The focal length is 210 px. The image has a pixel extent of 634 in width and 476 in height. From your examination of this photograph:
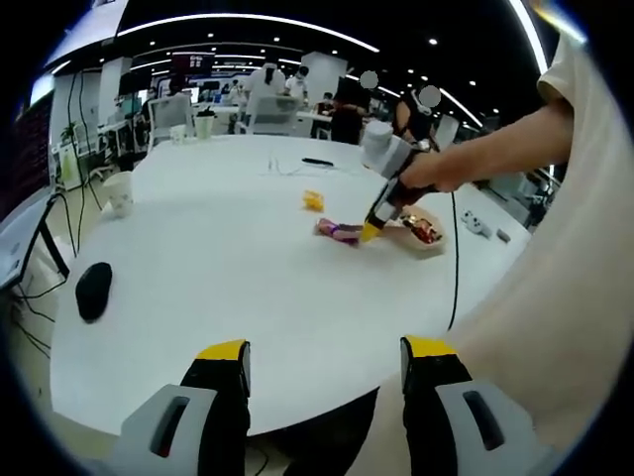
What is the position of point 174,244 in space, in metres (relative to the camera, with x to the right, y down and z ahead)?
(-0.247, 0.002, 0.293)

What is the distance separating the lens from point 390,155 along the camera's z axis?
0.27 meters

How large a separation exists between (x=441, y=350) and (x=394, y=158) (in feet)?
0.86

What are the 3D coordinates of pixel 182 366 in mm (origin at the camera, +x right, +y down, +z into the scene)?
(-150, 133, 161)

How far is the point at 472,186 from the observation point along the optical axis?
4.962ft

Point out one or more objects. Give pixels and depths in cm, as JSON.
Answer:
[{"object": "purple snack packet", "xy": [337, 231], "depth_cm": 39.1}, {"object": "container", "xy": [428, 238], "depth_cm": 44.8}]

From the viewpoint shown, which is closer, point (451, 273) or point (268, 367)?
point (268, 367)

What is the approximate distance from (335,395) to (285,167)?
643 mm

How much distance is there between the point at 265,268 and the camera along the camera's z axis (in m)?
0.31

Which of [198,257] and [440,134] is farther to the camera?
[440,134]

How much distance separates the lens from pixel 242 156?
2.221ft

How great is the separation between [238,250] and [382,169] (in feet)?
0.84

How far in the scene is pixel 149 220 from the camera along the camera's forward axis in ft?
1.04

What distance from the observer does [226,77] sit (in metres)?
3.75

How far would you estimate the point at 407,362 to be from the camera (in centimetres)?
8.5

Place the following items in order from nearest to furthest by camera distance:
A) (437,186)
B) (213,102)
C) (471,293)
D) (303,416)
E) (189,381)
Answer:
(189,381), (303,416), (437,186), (471,293), (213,102)

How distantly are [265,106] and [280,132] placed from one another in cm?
31.8

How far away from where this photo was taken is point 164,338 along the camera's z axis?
0.18 m
